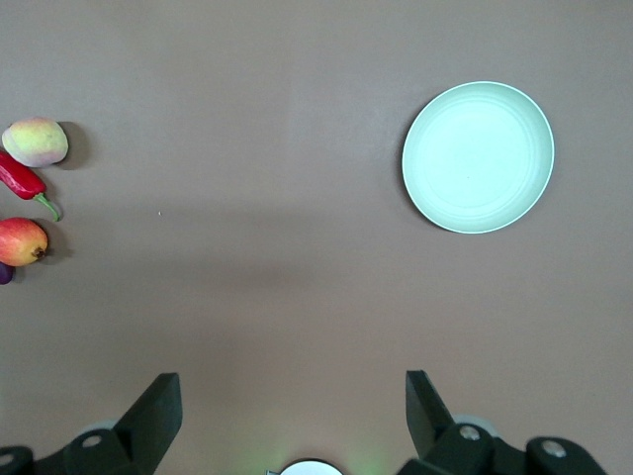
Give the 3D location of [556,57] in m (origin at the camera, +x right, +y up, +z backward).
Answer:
(0.351, 0.268, -0.560)

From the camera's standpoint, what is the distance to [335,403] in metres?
0.695

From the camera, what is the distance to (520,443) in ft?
2.264

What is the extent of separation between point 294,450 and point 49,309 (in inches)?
20.55

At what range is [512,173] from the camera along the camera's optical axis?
0.593m

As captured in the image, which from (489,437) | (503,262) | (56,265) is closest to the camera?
(489,437)

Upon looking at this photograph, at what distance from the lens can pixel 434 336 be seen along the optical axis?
658 mm

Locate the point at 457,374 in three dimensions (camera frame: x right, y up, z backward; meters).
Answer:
(0.244, -0.238, -0.670)

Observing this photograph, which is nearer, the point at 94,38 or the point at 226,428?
the point at 94,38

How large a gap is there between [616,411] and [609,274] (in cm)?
25.3

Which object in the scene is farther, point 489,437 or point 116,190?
point 116,190

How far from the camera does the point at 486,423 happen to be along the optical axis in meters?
0.686

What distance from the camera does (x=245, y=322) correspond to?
0.674 meters

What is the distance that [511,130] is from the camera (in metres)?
0.581

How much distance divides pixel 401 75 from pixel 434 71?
50mm

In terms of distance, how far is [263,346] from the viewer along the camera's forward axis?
0.681m

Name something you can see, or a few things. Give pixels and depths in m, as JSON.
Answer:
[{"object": "red chili pepper", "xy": [20, 178], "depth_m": 0.610}, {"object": "peach-like fruit", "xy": [35, 142], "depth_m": 0.571}, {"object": "pale green plate", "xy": [478, 156], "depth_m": 0.593}]

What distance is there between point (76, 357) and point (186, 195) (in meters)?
0.383
